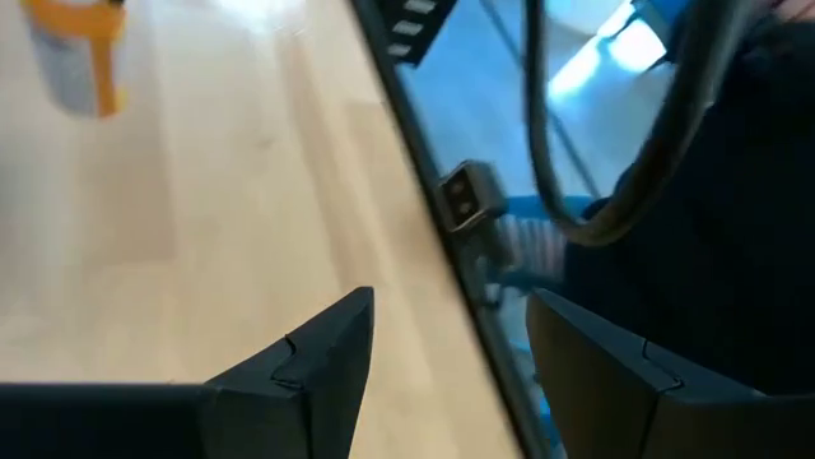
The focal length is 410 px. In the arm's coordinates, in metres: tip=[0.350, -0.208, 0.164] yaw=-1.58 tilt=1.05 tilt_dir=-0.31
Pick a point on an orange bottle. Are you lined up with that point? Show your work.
Orange bottle: at (78, 26)
Where the gripper would land, going straight down: (294, 424)
Gap right in the picture ≈ -0.135 m
Gap up in the picture ≈ 0.114 m
Picture right, in the arm's axes = (cos(yaw), sin(yaw)) = (cos(-1.58), sin(-1.58)) = (-0.009, -1.000)
Picture up, in the arm's axes = (-sin(yaw), cos(yaw)) = (1.000, -0.009)
Move = gap right × picture right + gap up × picture up = -0.135 × (-0.009, -1.000) + 0.114 × (1.000, -0.009) = (0.115, 0.134) m
Target = tip + move = (0.350, -0.208) + (0.115, 0.134) = (0.465, -0.074) m
Distance to move = √(0.115² + 0.134²) = 0.177 m
Lined up (within 0.02 m)? 0.177 ≥ 0.02, so no
